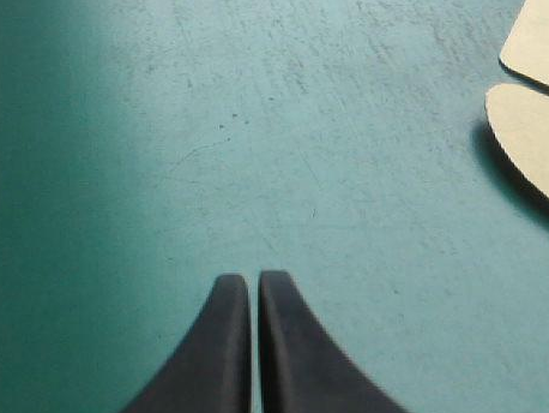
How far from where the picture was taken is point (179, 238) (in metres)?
0.32

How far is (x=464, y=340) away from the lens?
0.956 feet

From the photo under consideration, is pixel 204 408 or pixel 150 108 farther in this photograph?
pixel 150 108

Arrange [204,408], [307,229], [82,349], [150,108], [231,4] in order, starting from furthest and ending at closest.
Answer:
[231,4]
[150,108]
[307,229]
[82,349]
[204,408]

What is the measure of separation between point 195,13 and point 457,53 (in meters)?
0.20

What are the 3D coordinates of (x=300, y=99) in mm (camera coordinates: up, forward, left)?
(72, 395, -17)

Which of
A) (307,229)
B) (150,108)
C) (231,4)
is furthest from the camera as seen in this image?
(231,4)

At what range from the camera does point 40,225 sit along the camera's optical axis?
318 mm

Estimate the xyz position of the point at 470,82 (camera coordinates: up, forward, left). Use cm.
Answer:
(8.7, 41.5, -13.6)

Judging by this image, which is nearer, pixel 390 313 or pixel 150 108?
pixel 390 313

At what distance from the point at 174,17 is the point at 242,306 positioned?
0.39m

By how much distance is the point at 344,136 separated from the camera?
37.5cm

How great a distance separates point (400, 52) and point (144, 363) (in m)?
0.29

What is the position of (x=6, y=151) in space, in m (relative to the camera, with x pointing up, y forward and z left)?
(0.033, 0.350, 0.161)

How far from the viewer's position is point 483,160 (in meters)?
0.37

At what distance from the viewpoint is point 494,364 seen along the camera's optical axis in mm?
285

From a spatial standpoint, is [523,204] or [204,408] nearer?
[204,408]

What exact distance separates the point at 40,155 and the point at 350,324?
0.674ft

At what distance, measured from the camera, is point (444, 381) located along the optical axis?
278mm

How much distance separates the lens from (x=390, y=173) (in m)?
0.36

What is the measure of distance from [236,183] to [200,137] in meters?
0.04

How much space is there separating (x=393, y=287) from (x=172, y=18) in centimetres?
27.2

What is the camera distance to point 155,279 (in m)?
0.30
